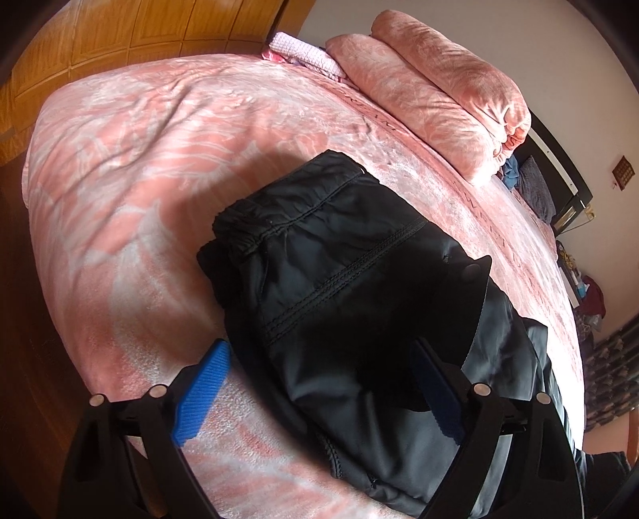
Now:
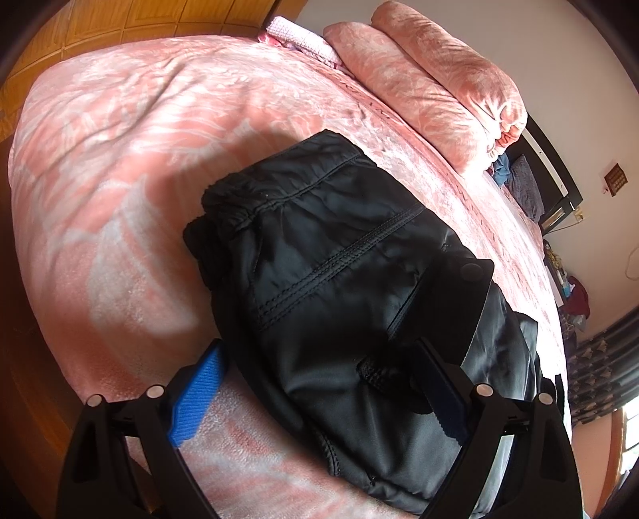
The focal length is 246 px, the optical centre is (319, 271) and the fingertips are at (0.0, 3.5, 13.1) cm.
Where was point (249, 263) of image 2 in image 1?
[257, 285]
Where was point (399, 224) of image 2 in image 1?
[400, 240]
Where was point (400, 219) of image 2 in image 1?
[401, 235]
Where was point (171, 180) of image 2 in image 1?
[184, 204]
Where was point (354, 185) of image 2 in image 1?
[355, 204]
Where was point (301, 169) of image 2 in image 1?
[304, 192]
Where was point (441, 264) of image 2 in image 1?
[442, 275]
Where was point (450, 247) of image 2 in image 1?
[451, 258]
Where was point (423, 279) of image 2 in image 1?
[423, 290]
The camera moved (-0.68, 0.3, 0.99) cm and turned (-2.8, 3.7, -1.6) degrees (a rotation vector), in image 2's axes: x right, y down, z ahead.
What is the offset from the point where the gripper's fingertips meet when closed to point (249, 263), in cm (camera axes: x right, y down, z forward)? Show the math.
Match in image 1: (257, 285)
Lens distortion: small
With the camera's turn undone = (257, 285) rotated by (2.8, -3.7, 1.6) degrees = (240, 271)
Parallax in x = 240 - 249 = -9 px, too small to triangulate
Depth ≈ 9.3 cm
Right of the camera = (x - centre x) × depth / focal length = (249 - 319) × 9.3 / 246 = -2.6 cm
Down from the camera = (y - centre y) × depth / focal length = (263 - 271) × 9.3 / 246 = -0.3 cm
From the fingertips = (right, down, depth) - fingertips = (-2.6, -0.3, 9.3) - (0.0, 3.5, 13.1) = (-2.6, -3.8, -3.8) cm
Between the fingers? no
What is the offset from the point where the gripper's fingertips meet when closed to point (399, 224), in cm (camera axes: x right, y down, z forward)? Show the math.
Match in image 1: (400, 240)
Lens distortion: small
With the camera's turn undone = (400, 240) rotated by (2.8, -3.7, 1.6) degrees = (384, 230)
Parallax in x = 384 - 399 = -15 px
Pixels from centre = 384 - 319 = 65 px
Depth = (focal length × move right - pixels from centre × move ahead) / parallax = (246 × (-0.68) - 65 × 0.99) / (-15) = (-167.28 - 64.35) / (-15) = -231.63 / (-15) = 15.4 cm
Right of the camera ≈ 5.3 cm
Down from the camera ≈ -3.1 cm
From the fingertips = (right, down, depth) - fingertips = (5.3, -3.1, 15.4) - (0.0, 3.5, 13.1) = (5.3, -6.6, 2.3) cm
Between the fingers? no
